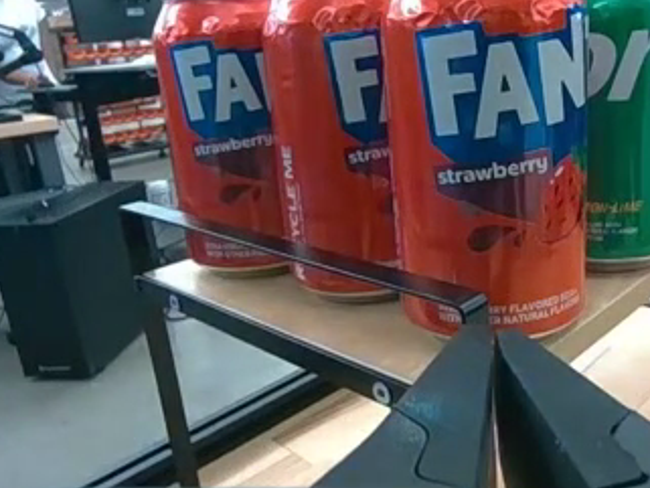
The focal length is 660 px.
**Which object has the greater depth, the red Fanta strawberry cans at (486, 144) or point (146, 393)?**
Farther: point (146, 393)

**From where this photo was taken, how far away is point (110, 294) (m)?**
Estimated at 2.476 m.

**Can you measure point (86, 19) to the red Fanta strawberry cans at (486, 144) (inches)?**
About 122.4 in.

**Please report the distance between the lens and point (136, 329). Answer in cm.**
Maybe 262.8 cm.

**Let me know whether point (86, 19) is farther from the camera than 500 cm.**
no

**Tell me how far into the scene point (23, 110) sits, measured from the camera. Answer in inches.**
Depth: 110.5 in.

